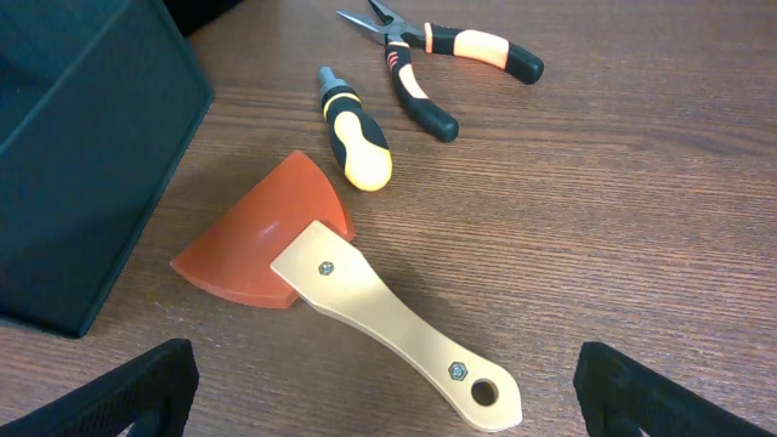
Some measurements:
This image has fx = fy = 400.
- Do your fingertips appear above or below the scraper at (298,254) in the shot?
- The fingertips appear below the scraper at (298,254) in the shot.
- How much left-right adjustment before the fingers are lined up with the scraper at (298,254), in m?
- Probably 0.044 meters to the left.
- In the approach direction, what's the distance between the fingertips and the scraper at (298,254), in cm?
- I'd say 9.8 centimeters.
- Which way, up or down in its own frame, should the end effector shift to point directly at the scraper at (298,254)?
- It's down in the gripper's frame.
